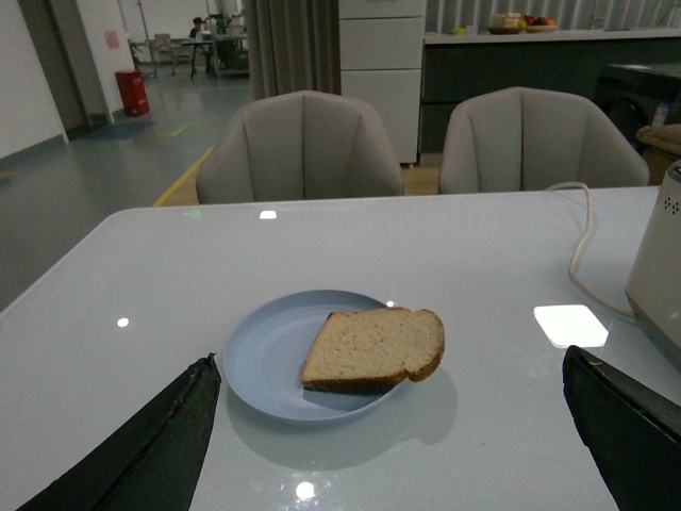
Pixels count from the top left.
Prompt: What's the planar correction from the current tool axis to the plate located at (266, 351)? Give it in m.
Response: 0.091 m left, then 0.252 m down

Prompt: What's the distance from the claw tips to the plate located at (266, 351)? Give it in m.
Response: About 0.388 m

